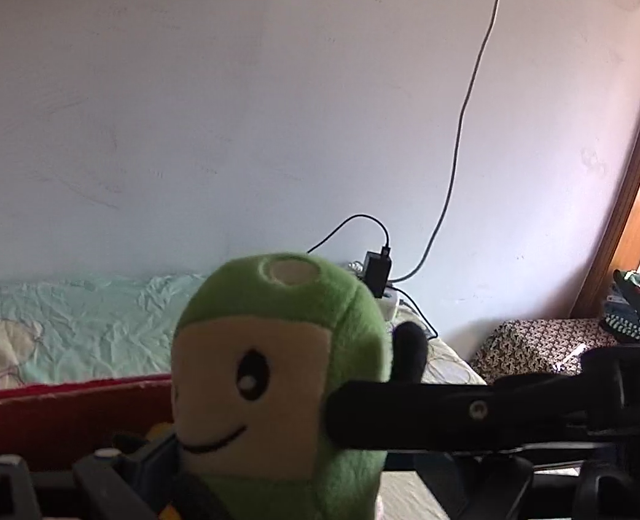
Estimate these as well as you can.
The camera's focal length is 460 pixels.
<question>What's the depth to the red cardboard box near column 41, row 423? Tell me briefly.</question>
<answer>26.2 centimeters or so.</answer>
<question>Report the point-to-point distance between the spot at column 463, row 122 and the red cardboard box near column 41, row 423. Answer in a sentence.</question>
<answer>My estimate is 87.4 centimeters.</answer>
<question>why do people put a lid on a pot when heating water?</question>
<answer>A lid traps heat and steam, so the water boils faster.</answer>
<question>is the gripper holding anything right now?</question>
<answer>Yes, it looks like it has a green plush toy with a tan face between its jaws.</answer>
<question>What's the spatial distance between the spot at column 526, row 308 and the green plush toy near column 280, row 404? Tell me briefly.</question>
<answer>132.5 centimeters or so.</answer>
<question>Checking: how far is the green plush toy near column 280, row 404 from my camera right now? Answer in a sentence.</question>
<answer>The green plush toy near column 280, row 404 sits about 10.3 centimeters away.</answer>
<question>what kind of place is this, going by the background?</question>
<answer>It's an indoor room with a plain pale wall and light, patterned fabric spread in front of it.</answer>
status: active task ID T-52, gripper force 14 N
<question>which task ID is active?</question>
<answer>The active task ID is T-52.</answer>
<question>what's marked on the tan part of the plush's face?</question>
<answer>A black eye and a smile</answer>
